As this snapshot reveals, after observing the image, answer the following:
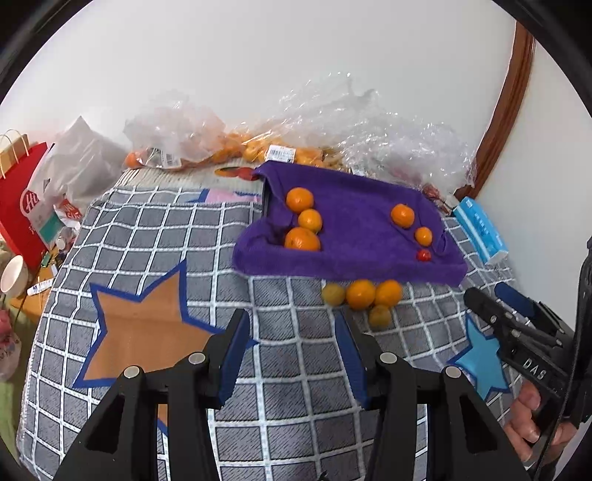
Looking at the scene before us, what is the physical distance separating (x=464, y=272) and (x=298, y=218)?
0.926ft

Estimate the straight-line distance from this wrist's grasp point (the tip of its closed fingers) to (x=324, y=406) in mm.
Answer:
104

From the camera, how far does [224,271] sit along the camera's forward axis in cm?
23.7

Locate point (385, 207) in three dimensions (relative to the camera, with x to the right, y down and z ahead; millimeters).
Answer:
(173, -93, 392)

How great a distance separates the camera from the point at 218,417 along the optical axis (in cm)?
14.4

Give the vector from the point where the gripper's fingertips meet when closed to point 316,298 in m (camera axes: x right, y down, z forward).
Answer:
(0.027, 0.011, 0.118)

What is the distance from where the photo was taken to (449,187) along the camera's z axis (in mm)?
516

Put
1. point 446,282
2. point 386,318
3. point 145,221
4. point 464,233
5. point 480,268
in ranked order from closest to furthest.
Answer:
point 386,318
point 145,221
point 446,282
point 480,268
point 464,233

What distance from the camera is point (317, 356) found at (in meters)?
0.20

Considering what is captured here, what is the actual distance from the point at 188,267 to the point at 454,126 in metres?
0.72

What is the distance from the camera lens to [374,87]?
384mm

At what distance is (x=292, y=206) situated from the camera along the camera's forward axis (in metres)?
0.32

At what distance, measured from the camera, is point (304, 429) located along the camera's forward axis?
0.490ft

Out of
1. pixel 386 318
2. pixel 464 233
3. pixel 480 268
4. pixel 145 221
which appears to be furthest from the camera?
pixel 464 233

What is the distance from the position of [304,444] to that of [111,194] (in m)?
0.42

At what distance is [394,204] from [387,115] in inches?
7.06

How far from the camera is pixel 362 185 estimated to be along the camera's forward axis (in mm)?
397

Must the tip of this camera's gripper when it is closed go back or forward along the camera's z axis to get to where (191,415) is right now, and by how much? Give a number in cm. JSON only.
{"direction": "back", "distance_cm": 8.3}

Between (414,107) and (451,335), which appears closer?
(451,335)

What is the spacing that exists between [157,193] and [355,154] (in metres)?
0.36

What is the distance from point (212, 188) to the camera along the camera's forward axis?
340 mm

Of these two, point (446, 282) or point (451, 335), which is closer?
point (451, 335)

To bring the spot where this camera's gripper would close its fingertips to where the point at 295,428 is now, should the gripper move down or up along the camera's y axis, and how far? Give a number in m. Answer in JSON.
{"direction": "down", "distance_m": 0.107}

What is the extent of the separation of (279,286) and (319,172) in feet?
0.76

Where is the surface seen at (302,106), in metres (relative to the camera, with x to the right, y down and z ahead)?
(0.020, -0.286, 0.364)

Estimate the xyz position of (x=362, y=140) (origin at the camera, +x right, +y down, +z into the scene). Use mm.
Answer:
(140, -231, 396)

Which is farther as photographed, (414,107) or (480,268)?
(414,107)
